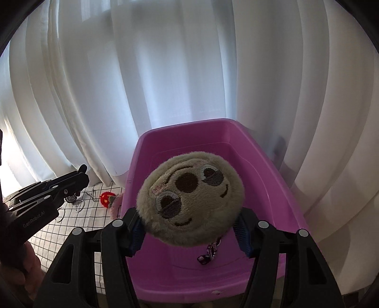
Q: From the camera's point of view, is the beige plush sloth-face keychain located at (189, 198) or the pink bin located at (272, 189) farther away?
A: The pink bin
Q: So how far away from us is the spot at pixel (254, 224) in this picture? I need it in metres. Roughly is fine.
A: 0.08 m
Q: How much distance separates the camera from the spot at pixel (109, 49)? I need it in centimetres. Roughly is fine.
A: 24 cm
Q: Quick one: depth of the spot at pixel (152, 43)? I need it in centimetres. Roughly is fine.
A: 27 cm
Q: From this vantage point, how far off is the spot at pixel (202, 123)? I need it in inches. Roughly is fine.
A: 15 in
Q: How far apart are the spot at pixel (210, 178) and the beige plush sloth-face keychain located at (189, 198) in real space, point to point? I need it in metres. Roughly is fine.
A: 0.02 m
